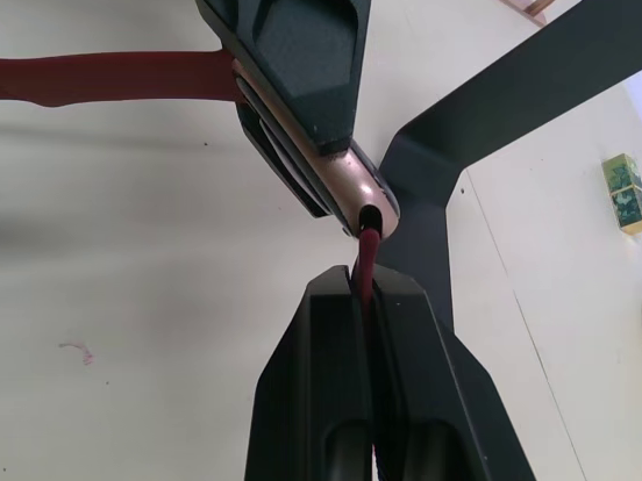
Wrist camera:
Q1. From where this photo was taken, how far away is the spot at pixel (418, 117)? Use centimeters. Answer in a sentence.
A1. I'd say 22.2 cm.

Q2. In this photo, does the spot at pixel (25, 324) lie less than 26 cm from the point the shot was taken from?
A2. yep

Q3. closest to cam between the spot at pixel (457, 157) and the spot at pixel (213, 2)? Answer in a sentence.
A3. The spot at pixel (213, 2) sits closer.

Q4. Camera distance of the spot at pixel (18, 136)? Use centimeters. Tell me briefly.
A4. Around 14.4 cm.

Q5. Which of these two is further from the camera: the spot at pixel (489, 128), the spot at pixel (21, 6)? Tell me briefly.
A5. Looks like the spot at pixel (489, 128).

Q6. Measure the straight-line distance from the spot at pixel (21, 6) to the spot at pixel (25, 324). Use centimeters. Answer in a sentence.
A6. That's roughly 11.7 cm.

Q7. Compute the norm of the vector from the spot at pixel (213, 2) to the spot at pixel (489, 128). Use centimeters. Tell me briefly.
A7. About 17.8 cm, straight-line.

